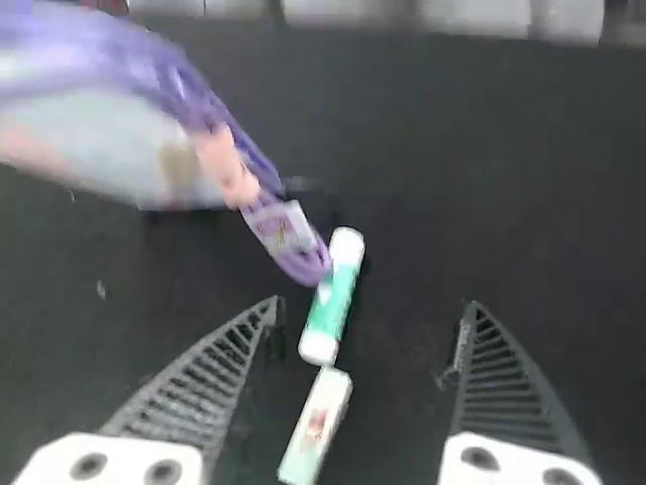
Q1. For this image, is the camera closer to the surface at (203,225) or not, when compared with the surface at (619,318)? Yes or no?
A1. no

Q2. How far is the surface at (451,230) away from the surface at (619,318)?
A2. 99 mm

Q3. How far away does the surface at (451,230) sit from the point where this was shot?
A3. 286 mm

